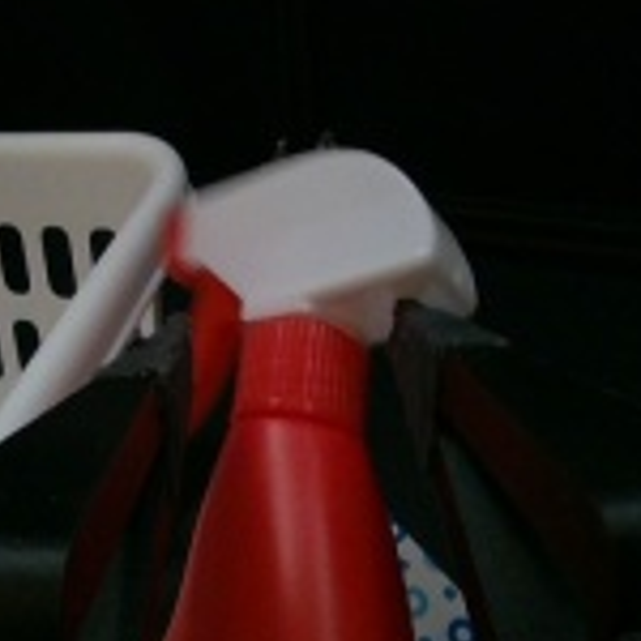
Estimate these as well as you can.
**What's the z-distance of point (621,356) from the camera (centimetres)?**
The camera is 36.0 centimetres from point (621,356).

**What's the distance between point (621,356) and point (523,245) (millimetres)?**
80 millimetres or so.

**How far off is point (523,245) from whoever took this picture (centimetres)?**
Somewhere near 41.6 centimetres.

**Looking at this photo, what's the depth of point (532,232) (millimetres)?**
Approximately 417 millimetres.

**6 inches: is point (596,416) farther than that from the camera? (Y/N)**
N

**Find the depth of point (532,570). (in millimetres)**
Looks like 115 millimetres.

